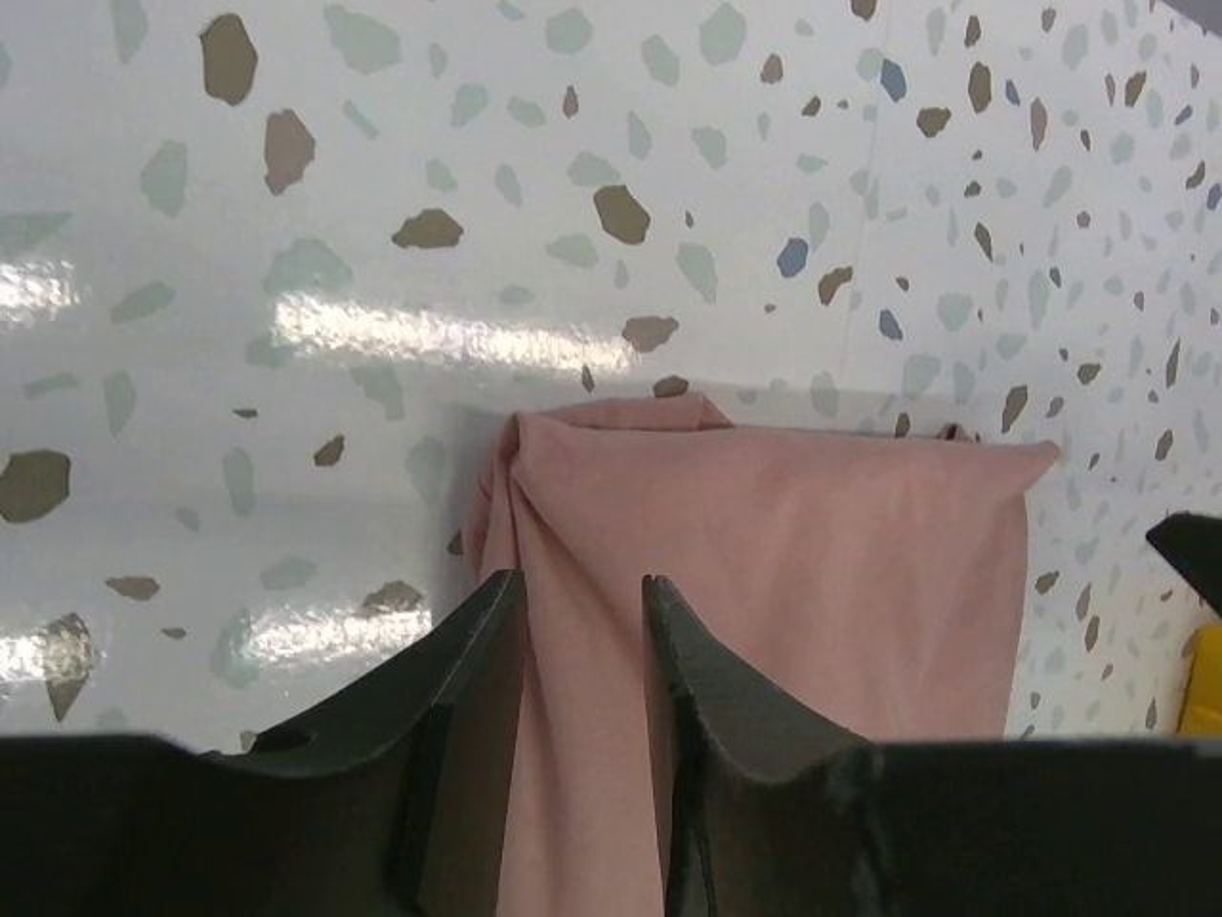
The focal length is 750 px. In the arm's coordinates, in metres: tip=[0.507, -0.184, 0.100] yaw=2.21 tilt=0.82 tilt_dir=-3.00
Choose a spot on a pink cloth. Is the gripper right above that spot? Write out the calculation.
Pink cloth: pixel (854, 564)
Going straight down, the gripper lands at: (484, 523)
Error right in the picture ≈ 0.126 m
Error up in the picture ≈ -0.025 m
Picture right, in the arm's axes = (cos(yaw), sin(yaw)) = (cos(2.21), sin(2.21)) = (-0.597, 0.803)
Picture up, in the arm's axes = (-sin(yaw), cos(yaw)) = (-0.803, -0.597)
Move = error right × picture right + error up × picture up = 0.126 × (-0.597, 0.803) + (-0.025) × (-0.803, -0.597) = (-0.055, 0.116) m
Goal = tip + move = (0.507, -0.184) + (-0.055, 0.116) = (0.452, -0.068) m
Distance to move = √((-0.055)² + 0.116²) = 0.128 m
Lined up (within 0.02 m)? 0.128 ≥ 0.02, so no
